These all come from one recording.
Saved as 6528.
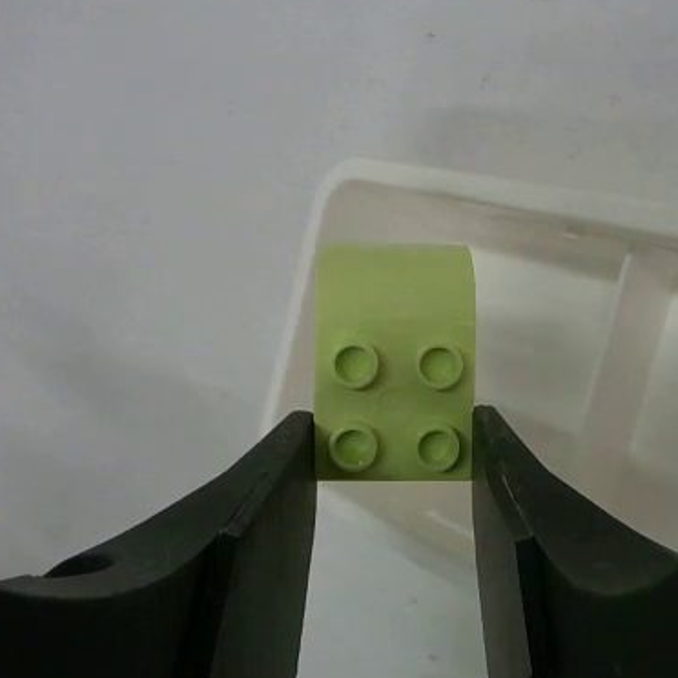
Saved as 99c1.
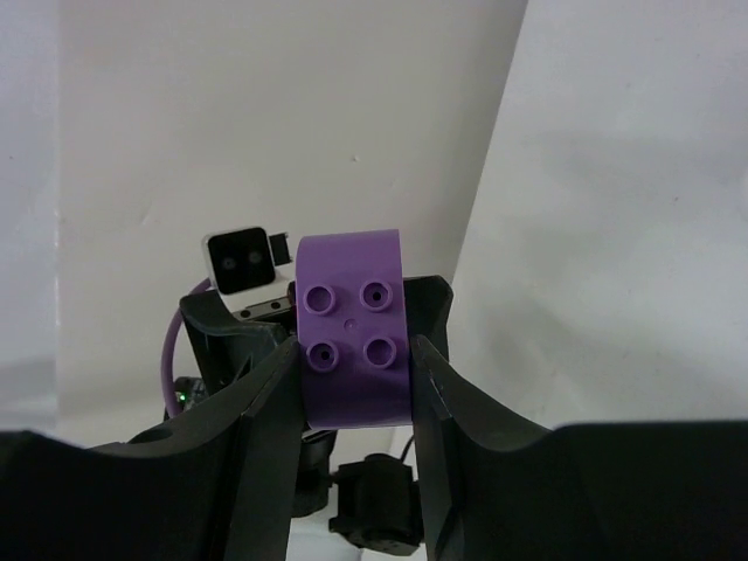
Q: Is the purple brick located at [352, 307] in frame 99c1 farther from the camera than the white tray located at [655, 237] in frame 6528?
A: no
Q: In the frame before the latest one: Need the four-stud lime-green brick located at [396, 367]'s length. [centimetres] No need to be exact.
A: 5 cm
